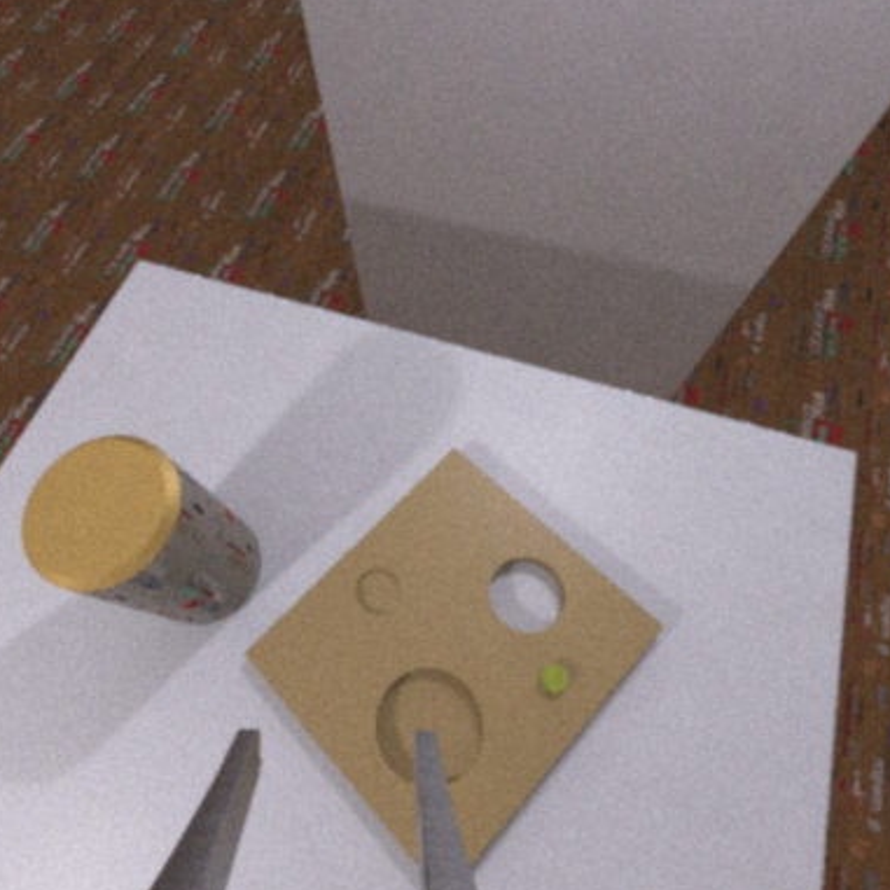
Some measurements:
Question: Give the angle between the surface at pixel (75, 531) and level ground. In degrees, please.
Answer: 0

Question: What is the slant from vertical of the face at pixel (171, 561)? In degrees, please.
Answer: 0

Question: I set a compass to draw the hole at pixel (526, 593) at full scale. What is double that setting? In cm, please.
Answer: 4.0

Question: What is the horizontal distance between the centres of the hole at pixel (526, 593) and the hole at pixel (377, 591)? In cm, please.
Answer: 8.0

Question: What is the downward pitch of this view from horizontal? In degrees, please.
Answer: 67

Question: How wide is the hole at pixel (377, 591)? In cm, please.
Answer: 2.5

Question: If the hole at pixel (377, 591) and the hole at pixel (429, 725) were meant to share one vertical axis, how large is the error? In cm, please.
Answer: 7.1

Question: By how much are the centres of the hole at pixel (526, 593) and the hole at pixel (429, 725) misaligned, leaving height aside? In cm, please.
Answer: 8.3

